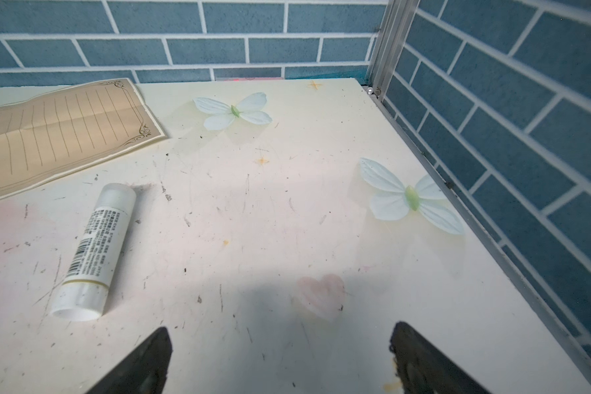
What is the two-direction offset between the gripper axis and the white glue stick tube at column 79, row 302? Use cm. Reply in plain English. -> To line the gripper up with the white glue stick tube at column 79, row 302 in its own frame, it should move 11.9 centimeters left and 2.1 centimeters down.
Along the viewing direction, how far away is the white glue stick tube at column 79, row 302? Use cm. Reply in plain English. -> The distance between the camera and the white glue stick tube at column 79, row 302 comes out to 13.5 centimeters.
